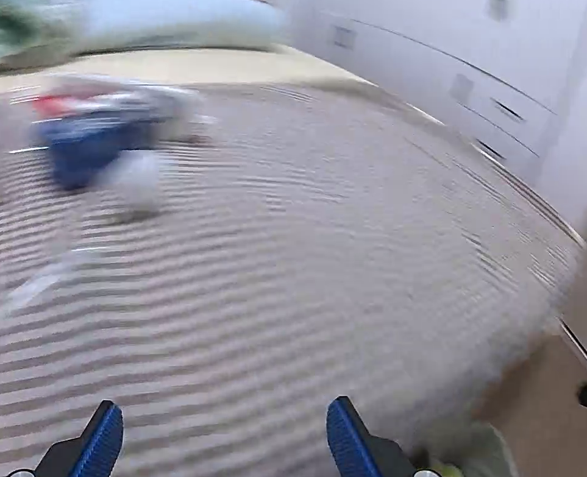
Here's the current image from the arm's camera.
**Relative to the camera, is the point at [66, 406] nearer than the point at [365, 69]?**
yes

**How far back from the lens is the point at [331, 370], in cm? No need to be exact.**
24

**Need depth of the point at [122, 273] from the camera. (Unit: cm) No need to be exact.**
25

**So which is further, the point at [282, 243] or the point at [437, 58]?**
point at [437, 58]

